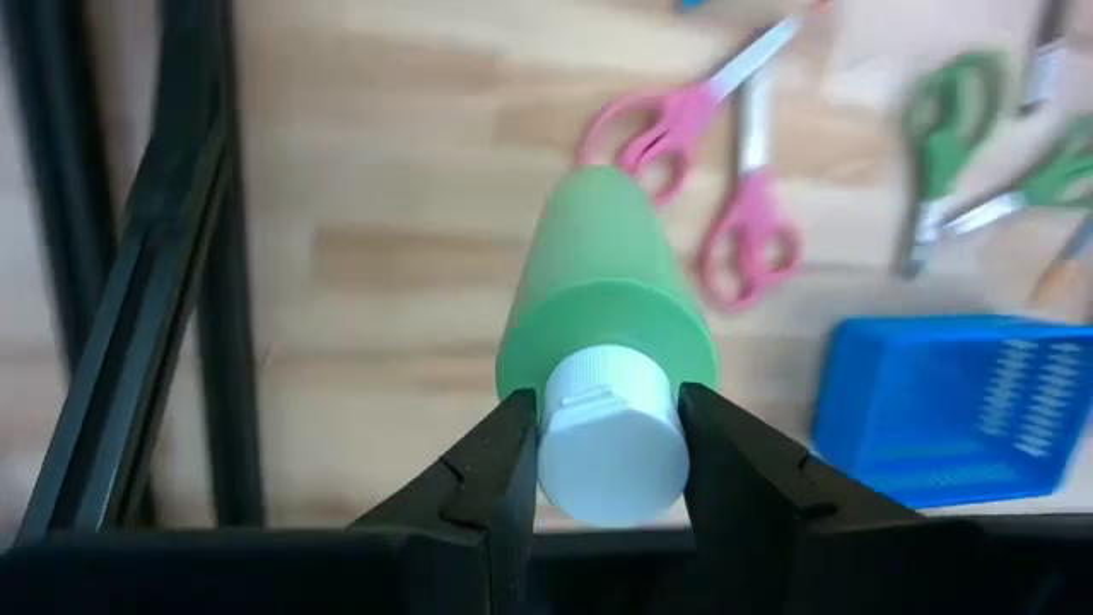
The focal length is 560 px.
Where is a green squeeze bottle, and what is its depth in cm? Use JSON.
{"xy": [605, 342], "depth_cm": 11.8}
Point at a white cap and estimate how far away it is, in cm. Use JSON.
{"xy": [612, 445], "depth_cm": 9.6}
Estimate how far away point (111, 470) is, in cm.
16.6
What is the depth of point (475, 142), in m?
0.270
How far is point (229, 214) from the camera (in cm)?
25.3
